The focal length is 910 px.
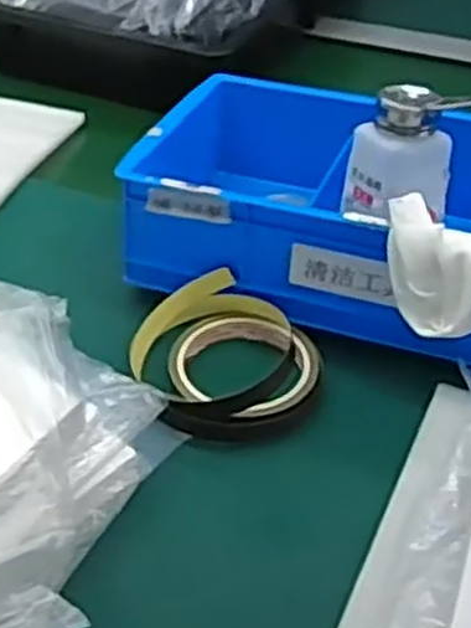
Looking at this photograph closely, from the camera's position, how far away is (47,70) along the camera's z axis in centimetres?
89.2

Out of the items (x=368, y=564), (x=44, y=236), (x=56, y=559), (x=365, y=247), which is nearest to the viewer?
(x=56, y=559)

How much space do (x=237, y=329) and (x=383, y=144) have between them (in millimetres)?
150

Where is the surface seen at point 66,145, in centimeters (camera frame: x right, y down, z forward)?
(-15.5, -15.3, 83.1)

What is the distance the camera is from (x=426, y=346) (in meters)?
0.579

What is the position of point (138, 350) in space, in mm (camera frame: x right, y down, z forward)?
(-64, 24, 592)

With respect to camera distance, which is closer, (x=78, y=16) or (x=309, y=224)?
(x=309, y=224)

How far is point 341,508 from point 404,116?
251 millimetres

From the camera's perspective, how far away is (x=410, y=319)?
1.815 feet

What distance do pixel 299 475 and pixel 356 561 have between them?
0.068 m

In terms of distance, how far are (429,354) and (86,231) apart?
297 millimetres

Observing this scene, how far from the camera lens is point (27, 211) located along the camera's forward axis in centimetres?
73.1

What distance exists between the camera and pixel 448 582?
1.398 ft

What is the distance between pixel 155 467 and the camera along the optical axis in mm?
515

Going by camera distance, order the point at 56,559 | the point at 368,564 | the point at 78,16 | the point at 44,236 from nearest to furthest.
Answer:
the point at 56,559
the point at 368,564
the point at 44,236
the point at 78,16

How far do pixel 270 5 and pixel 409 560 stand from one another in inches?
24.64

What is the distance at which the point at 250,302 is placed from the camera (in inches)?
23.55

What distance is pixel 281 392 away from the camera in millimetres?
552

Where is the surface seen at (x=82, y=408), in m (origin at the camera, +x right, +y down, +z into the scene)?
(-0.083, 0.052, 0.488)

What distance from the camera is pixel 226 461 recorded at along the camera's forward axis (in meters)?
0.531

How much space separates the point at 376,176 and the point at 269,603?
0.286 m

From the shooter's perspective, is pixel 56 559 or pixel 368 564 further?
pixel 368 564

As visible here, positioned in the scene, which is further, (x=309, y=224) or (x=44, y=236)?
(x=44, y=236)
